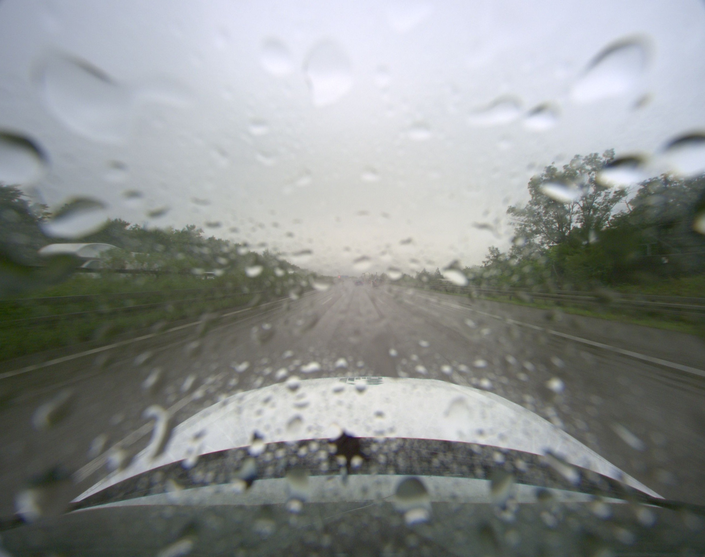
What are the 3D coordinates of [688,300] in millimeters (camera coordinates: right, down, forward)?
(9604, 666, 7648)

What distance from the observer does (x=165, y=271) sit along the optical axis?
41.0ft

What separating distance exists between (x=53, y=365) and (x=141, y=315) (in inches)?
133

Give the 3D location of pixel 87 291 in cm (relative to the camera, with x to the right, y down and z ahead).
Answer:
(-767, 40, 749)

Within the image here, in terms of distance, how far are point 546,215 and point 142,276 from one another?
4716 centimetres

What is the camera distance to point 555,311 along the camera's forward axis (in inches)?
448

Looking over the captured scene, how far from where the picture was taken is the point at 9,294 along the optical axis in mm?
5941

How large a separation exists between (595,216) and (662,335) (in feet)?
128

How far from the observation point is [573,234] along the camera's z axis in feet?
115

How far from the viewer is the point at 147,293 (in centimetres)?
997

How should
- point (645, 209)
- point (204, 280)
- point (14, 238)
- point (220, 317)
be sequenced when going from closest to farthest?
point (220, 317)
point (204, 280)
point (14, 238)
point (645, 209)

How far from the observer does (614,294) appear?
9.87m

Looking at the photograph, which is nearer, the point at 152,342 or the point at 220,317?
the point at 152,342

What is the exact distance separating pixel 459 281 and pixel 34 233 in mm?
40584

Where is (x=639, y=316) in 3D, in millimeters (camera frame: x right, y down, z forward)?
(9653, 1332, 9036)

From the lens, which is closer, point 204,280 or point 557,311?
point 557,311

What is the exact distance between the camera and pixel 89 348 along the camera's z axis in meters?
6.25

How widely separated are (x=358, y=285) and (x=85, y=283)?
1640 inches

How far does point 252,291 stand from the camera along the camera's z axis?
58.3 feet

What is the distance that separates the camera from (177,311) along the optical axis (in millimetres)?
10107

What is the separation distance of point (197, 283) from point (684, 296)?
20411 mm

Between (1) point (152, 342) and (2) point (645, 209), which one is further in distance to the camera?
(2) point (645, 209)

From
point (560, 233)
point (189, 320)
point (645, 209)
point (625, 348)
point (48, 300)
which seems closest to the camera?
point (625, 348)
